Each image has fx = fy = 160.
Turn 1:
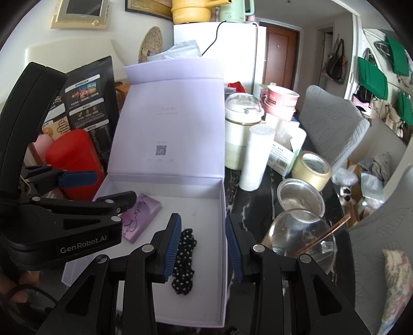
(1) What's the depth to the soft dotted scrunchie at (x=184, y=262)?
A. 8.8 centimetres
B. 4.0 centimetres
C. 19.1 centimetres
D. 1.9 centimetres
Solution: C
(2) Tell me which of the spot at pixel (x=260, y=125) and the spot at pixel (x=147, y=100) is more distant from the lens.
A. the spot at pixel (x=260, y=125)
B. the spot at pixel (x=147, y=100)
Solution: B
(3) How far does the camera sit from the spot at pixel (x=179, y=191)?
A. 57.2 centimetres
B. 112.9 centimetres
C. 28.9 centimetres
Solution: C
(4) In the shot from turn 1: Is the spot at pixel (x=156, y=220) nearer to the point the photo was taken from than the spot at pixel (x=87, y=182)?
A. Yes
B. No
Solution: B
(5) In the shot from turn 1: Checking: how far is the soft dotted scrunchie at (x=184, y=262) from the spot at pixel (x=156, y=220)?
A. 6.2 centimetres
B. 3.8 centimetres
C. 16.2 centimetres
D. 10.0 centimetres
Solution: D
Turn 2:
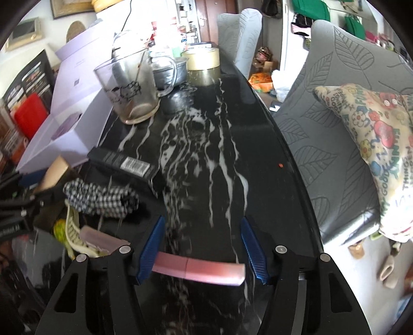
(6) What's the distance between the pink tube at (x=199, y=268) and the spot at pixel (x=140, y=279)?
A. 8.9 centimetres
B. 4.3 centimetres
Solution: B
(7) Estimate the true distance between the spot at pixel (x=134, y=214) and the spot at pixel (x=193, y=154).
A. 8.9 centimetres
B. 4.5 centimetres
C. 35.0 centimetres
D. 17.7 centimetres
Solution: A
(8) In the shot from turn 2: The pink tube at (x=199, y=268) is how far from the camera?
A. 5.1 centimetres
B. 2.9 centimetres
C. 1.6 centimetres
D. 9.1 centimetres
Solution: D
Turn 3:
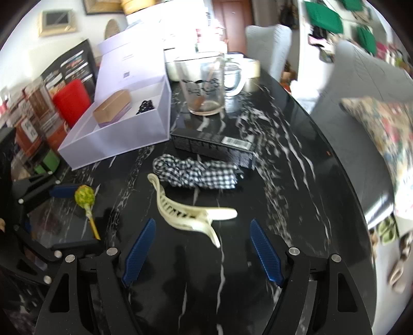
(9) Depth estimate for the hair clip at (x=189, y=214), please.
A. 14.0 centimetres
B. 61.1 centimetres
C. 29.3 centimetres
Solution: A
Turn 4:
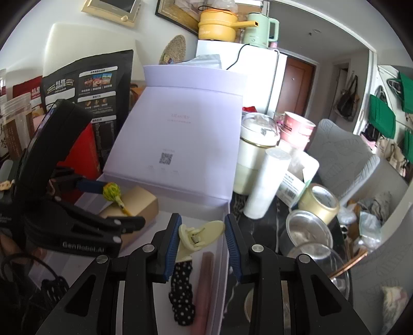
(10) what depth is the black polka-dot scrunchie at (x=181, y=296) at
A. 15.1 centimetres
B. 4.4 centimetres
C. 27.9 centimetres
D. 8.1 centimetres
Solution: A
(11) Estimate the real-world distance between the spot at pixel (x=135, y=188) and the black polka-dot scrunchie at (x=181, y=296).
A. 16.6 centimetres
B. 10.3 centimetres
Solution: A
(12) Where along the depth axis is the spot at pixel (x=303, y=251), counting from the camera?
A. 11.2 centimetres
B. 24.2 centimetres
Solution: A
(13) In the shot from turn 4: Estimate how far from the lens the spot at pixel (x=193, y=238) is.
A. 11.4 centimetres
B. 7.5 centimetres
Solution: A
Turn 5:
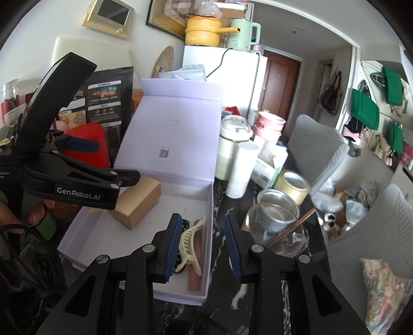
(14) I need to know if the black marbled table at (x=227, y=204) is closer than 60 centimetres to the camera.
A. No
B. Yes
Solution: B
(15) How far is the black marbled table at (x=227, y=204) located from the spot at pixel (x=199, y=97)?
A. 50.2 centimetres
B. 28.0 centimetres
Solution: B
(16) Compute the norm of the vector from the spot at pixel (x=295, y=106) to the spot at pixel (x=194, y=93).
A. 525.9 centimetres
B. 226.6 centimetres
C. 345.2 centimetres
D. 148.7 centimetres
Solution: C
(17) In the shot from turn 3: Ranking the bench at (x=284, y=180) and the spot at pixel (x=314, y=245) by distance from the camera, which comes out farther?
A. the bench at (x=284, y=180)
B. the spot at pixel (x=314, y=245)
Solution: A
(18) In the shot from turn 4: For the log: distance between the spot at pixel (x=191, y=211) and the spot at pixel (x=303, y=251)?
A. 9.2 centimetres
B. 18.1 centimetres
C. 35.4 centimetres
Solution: B
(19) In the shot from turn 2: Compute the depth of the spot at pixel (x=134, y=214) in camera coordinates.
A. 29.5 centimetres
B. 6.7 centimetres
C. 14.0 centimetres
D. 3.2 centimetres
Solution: C
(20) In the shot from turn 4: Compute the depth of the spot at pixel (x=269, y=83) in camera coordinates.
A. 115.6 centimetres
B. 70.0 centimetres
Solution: B
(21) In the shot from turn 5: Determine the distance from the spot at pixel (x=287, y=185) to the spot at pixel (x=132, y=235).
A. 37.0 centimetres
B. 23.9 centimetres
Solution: A
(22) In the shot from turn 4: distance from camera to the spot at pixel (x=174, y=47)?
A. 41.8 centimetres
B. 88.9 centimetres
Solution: A
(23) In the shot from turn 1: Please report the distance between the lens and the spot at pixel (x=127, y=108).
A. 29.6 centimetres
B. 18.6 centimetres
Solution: A
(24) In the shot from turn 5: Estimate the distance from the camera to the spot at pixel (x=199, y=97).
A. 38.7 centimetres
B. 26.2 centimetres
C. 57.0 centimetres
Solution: A
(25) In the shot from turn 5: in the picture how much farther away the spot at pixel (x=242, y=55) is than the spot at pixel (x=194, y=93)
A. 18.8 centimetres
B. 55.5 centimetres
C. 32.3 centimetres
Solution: C
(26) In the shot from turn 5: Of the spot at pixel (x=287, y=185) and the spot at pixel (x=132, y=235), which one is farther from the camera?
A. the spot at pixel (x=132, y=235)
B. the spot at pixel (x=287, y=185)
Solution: B
